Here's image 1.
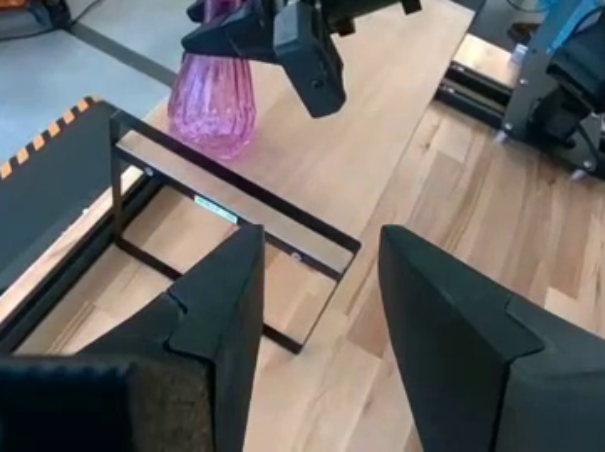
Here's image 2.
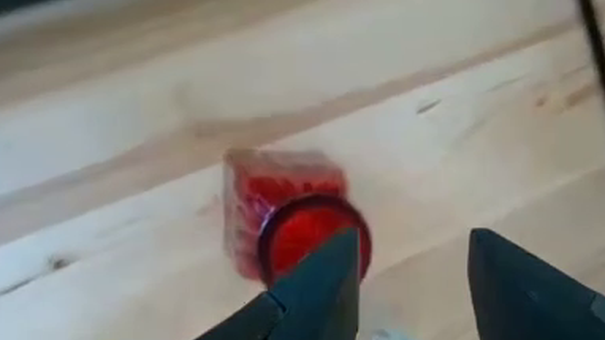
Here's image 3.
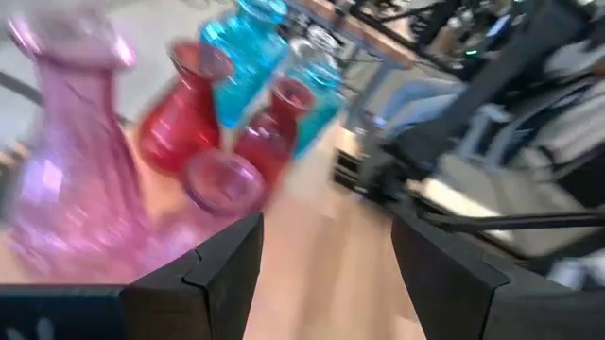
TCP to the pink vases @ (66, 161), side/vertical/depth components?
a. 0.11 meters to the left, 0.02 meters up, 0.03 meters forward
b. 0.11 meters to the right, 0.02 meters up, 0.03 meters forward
a. 0.11 meters to the left, 0.02 meters up, 0.03 meters forward
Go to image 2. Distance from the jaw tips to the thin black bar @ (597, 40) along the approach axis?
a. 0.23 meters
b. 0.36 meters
a. 0.23 meters
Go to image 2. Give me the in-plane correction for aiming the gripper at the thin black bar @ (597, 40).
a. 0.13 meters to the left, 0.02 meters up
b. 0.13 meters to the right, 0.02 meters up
b. 0.13 meters to the right, 0.02 meters up
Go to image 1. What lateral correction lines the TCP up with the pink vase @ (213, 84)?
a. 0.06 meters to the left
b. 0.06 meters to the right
a. 0.06 meters to the left
